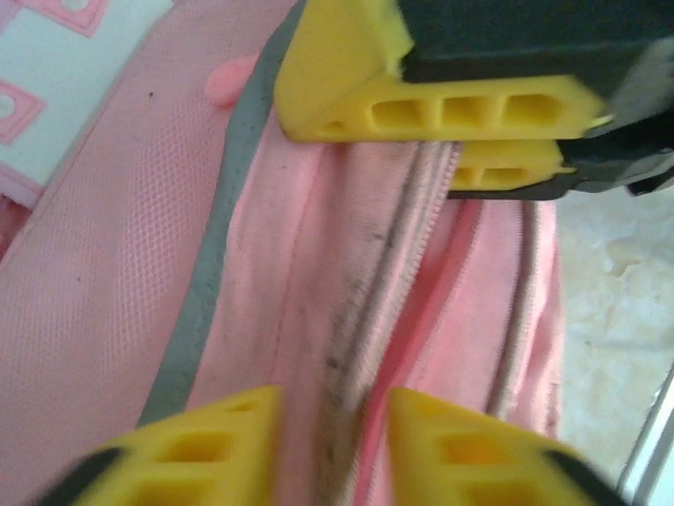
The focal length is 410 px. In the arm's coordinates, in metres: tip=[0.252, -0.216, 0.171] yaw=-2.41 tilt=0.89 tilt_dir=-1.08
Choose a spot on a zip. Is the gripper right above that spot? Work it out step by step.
Zip: at (390, 274)
Where the gripper would land: (264, 418)
Error right in the picture ≈ 0.005 m
Error up in the picture ≈ 0.026 m
Picture right, in the arm's axes = (cos(yaw), sin(yaw)) = (cos(-2.41), sin(-2.41)) = (-0.744, -0.668)
Picture up, in the arm's axes = (-sin(yaw), cos(yaw)) = (0.668, -0.744)
Move = error right * picture right + error up * picture up = 0.005 * (-0.744, -0.668) + 0.026 * (0.668, -0.744) = (0.014, -0.023) m
Target = tip + move = (0.252, -0.216) + (0.014, -0.023) = (0.266, -0.239) m
Length of the move = sqrt(0.014^2 + (-0.023)^2) = 0.027 m
Lined up (within 0.02 m)? 0.027 >= 0.02, so no
